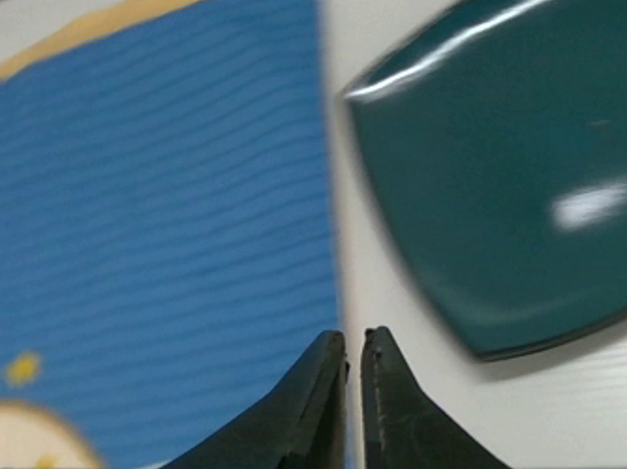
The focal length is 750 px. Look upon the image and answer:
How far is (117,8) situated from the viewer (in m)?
0.541

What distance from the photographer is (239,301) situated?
41.6 centimetres

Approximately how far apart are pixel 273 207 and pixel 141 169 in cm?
10.7

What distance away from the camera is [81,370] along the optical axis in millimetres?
461

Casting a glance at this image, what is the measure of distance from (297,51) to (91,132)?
15.8cm

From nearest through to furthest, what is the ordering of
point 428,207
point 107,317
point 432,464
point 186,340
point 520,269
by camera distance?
point 432,464
point 520,269
point 428,207
point 186,340
point 107,317

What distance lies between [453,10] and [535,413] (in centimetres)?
20.6

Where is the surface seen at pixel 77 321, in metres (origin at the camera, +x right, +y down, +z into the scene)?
(-0.145, 0.054, 0.473)

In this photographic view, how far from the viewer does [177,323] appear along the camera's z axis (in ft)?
1.425

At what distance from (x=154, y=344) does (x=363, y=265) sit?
0.136 metres

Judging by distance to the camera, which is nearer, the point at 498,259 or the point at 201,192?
the point at 498,259

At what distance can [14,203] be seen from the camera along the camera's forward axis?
1.728 ft

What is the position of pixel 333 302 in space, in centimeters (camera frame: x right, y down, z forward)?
(1.1, 3.6, 38.5)

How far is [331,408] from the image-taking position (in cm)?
10.0

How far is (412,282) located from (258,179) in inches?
4.87

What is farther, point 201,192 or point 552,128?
point 201,192

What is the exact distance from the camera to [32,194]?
0.521m

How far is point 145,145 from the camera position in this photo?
1.589 ft

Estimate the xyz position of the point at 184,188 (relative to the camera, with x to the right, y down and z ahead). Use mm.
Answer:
(-77, -28, 459)

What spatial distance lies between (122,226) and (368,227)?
16.9 cm

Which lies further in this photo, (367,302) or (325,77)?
(325,77)

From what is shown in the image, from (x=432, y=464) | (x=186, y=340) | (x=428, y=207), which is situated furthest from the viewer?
(x=186, y=340)

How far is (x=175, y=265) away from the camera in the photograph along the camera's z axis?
1.466ft
